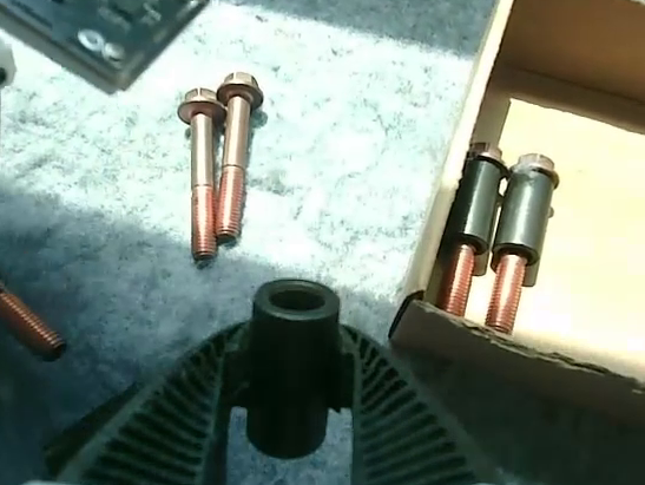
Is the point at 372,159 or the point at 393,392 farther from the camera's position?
the point at 372,159

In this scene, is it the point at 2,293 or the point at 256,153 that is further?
the point at 256,153

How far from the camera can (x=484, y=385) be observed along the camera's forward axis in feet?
0.62

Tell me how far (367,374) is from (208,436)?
3.3 cm

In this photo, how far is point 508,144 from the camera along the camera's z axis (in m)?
0.23

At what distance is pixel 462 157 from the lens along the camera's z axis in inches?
6.68

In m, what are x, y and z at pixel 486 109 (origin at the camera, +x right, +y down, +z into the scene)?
(0.075, -0.061, 0.244)

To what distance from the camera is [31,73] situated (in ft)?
0.80

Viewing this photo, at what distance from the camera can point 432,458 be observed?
82 millimetres

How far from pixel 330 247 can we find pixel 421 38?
0.12 metres

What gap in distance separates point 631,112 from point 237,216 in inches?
7.29

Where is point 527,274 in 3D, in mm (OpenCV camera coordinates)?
(80, 12, 208)

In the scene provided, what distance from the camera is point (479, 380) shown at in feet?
0.62

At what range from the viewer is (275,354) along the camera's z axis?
11.0 centimetres

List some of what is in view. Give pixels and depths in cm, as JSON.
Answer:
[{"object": "upright sleeve", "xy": [288, 397], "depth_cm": 11.3}]

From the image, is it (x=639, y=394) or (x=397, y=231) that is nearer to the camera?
(x=639, y=394)

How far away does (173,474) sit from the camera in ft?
0.26

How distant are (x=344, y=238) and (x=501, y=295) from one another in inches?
2.47
